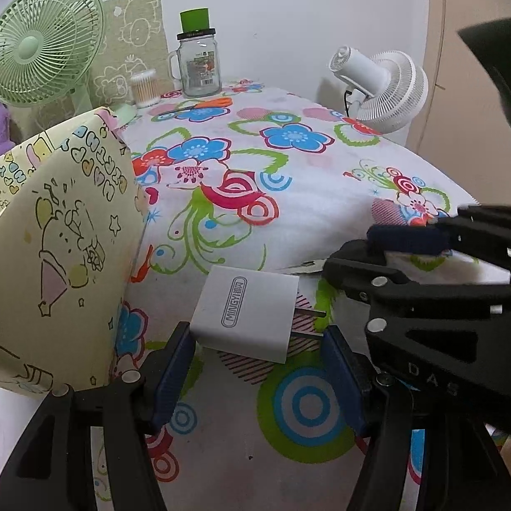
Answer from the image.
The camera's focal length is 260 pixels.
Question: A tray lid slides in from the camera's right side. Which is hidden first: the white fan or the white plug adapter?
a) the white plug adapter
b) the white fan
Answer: b

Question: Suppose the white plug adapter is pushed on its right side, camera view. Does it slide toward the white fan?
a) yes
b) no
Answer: b

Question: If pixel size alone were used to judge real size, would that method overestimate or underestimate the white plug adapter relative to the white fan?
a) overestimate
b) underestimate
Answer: a

